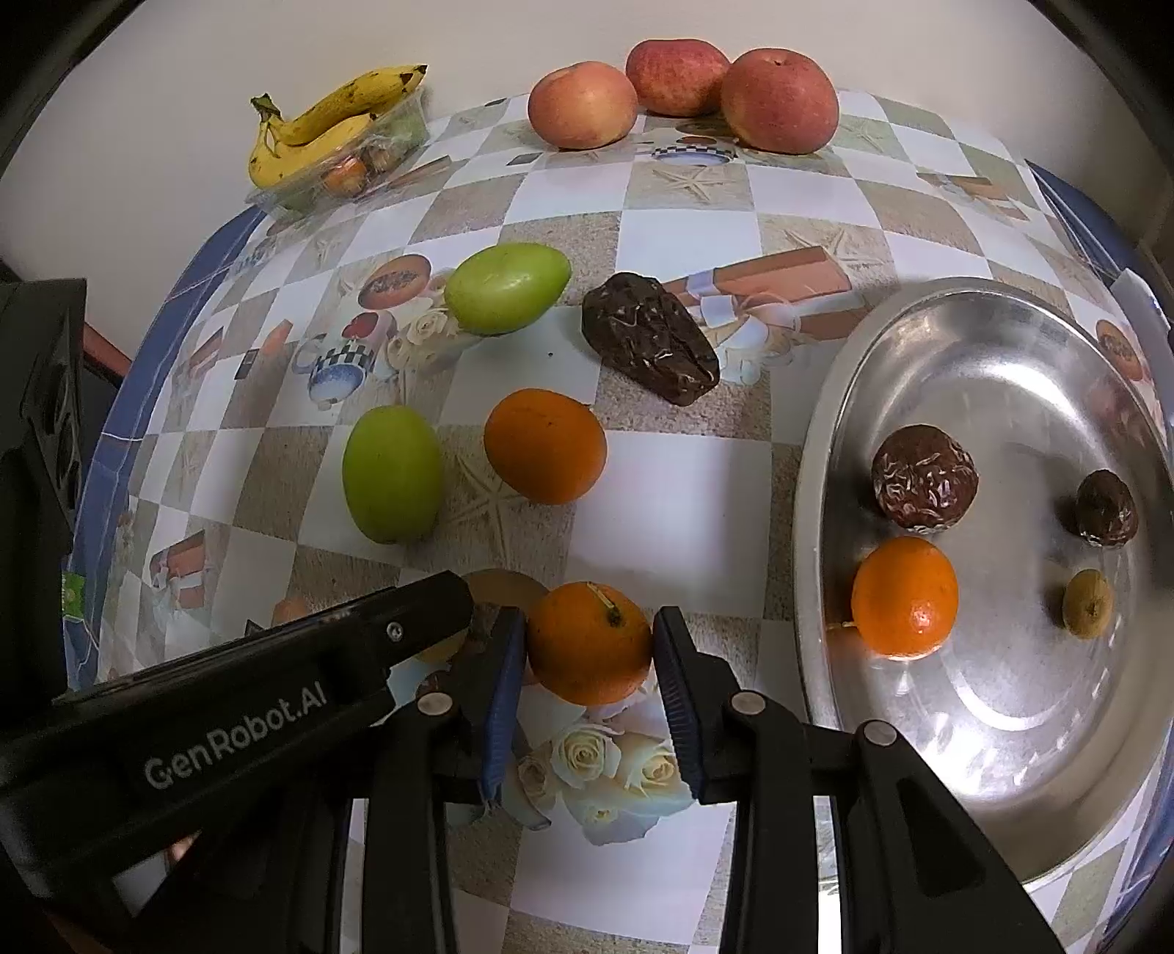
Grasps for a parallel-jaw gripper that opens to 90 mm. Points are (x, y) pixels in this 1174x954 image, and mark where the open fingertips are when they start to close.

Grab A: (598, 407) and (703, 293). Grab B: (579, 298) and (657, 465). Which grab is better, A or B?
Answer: A

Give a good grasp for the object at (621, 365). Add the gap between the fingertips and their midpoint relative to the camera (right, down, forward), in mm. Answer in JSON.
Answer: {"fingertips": [[608, 398], [701, 302]], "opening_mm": 57, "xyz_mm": [27, -59, 159]}

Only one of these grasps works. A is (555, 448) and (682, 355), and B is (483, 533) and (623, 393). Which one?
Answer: B

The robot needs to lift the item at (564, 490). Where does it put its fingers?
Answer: [[487, 511], [624, 414]]

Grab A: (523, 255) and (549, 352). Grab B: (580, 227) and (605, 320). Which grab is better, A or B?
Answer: A

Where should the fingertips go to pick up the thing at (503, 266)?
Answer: [[449, 338], [591, 275]]

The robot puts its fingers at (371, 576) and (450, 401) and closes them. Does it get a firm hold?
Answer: Yes

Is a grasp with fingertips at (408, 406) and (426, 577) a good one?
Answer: Yes

